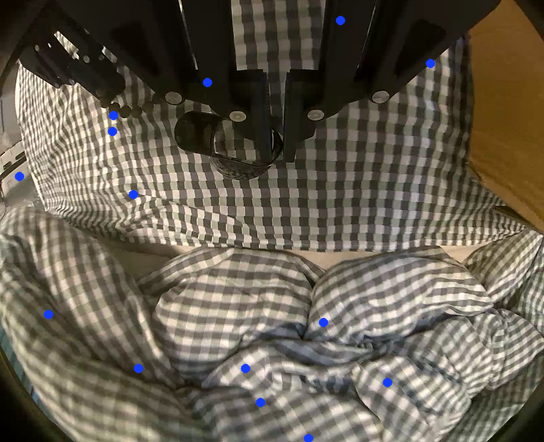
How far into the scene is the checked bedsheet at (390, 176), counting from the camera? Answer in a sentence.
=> The distance between the lens and the checked bedsheet at (390, 176) is 19 cm.
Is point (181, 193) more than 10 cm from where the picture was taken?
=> yes
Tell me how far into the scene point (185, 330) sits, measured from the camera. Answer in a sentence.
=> Measured from the camera, point (185, 330) is 18 cm away.
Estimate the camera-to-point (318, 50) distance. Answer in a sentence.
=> Seen from the camera, point (318, 50) lies at a depth of 13 cm.
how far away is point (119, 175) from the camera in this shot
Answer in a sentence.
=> The z-distance from the camera to point (119, 175) is 21 cm.
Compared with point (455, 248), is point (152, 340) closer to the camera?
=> yes
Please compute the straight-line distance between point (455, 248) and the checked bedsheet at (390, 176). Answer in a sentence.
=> A straight line from point (455, 248) to the checked bedsheet at (390, 176) would be 17 cm long.
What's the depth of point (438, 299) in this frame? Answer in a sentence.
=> Looking through the camera, point (438, 299) is about 19 cm away.
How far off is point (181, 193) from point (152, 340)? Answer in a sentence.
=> The 3D distance between point (152, 340) and point (181, 193) comes to 16 cm.
